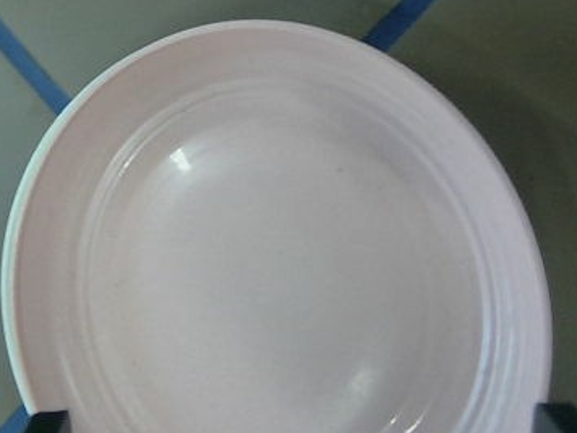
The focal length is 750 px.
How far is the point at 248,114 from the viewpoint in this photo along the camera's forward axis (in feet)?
0.93

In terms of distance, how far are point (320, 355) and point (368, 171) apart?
71mm

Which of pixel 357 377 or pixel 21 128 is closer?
pixel 357 377

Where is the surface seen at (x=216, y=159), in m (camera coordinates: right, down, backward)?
(-0.028, -0.022, -0.292)

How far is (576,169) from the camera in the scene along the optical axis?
0.26 metres

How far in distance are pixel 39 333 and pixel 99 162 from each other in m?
0.07

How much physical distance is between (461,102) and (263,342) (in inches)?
4.58

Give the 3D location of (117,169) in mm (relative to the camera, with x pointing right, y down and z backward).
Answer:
(-69, -19, -298)

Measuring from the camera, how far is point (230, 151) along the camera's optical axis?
0.29 meters

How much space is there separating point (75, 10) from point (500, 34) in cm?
17.4

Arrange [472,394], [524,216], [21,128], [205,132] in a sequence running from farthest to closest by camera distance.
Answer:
[21,128]
[205,132]
[472,394]
[524,216]

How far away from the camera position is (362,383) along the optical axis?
0.929 feet

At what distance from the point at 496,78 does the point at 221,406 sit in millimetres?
161

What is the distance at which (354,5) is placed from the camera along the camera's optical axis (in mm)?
279

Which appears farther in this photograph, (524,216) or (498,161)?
(498,161)

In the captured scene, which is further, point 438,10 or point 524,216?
point 438,10

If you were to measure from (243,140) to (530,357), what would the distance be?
125 mm

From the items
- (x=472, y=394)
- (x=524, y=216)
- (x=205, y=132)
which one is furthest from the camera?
(x=205, y=132)

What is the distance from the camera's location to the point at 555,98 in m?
0.26

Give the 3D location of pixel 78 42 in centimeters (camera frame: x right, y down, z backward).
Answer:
(-9.0, -7.4, -31.3)

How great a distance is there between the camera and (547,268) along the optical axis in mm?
267

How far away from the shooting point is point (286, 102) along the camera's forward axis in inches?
10.98

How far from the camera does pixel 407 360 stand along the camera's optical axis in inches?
10.94
